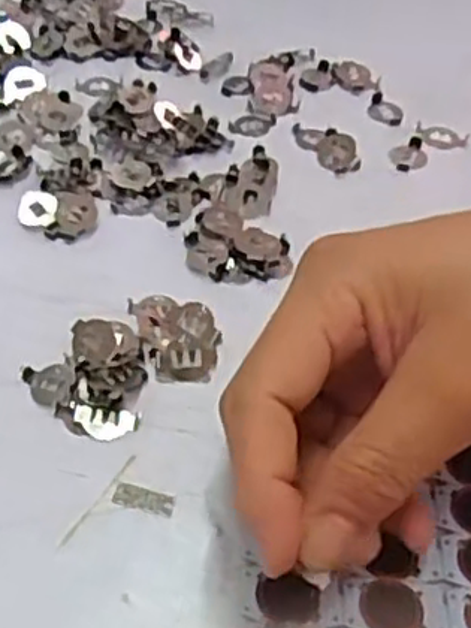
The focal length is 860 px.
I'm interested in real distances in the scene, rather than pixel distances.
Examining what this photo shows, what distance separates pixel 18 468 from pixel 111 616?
0.060 metres

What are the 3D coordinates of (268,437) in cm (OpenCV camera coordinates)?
(0.8, 3.3, 22.7)

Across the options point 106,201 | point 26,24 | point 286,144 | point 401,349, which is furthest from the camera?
point 26,24

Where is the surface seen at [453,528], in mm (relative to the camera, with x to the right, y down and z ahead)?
(67, 67, 273)

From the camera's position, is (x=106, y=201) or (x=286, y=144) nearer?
(x=106, y=201)

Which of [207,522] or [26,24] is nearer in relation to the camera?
[207,522]

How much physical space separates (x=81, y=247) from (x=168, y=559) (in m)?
0.143

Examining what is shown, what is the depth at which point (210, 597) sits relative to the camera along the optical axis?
9.91 inches

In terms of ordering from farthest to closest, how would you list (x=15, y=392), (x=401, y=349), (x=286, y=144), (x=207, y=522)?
(x=286, y=144) > (x=15, y=392) > (x=207, y=522) > (x=401, y=349)

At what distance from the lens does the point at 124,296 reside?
0.333m

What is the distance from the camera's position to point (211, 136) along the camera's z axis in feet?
1.315

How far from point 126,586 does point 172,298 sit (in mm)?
121

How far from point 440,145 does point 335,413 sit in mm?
187

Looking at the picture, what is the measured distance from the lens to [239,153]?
39.9 centimetres

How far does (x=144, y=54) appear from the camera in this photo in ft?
1.469

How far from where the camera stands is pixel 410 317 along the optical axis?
235mm

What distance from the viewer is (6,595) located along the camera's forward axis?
24.6 centimetres

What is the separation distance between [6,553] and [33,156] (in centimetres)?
19.4

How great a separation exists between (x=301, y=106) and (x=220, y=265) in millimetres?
120

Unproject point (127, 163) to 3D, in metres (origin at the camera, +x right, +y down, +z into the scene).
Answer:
(-0.048, -0.066, 0.384)

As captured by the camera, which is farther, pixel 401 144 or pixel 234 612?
pixel 401 144

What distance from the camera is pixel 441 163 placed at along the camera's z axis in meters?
0.409

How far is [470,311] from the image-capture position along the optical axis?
23.0 cm
